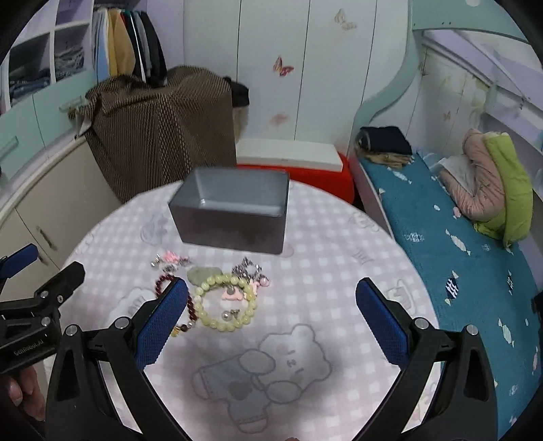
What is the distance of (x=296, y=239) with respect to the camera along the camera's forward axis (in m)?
0.286

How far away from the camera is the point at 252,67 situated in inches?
39.50

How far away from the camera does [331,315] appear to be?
20.6cm

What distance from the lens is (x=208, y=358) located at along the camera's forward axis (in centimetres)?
16.8

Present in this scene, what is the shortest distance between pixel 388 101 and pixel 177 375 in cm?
151.1

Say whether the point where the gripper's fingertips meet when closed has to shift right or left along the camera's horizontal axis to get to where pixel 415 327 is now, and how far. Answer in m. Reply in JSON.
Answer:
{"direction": "right", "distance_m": 0.054}

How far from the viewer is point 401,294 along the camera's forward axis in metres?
0.219

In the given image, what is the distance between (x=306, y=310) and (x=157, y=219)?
0.262 meters

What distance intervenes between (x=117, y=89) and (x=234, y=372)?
108.6 cm

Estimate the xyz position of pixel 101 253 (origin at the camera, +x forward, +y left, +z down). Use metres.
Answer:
(0.246, 0.265, 0.051)

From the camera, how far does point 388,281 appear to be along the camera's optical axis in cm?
23.5

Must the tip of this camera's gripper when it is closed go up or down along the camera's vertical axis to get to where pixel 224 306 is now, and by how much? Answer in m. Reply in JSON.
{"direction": "down", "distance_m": 0.057}

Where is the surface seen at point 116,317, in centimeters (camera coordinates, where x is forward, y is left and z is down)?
(18.1, 18.7, 11.7)

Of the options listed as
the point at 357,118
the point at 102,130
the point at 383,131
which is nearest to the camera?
the point at 102,130

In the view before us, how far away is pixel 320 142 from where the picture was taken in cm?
130.4

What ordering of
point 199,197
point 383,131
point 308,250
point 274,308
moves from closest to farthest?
point 274,308 < point 308,250 < point 199,197 < point 383,131

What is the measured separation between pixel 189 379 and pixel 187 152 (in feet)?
2.063

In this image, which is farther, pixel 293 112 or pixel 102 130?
pixel 293 112

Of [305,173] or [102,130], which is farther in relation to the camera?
[305,173]

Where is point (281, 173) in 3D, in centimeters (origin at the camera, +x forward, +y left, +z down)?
(28.5, -1.5, -6.5)

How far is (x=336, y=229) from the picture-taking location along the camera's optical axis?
0.302 meters

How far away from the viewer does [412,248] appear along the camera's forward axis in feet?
2.042

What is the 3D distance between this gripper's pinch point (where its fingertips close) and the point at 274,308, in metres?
0.102

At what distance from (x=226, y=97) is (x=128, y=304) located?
35.49 inches

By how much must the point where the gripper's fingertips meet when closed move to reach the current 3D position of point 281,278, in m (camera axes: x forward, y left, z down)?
(0.113, -0.011, 0.031)

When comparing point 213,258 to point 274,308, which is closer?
point 274,308

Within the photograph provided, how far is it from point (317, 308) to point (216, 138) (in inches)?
32.09
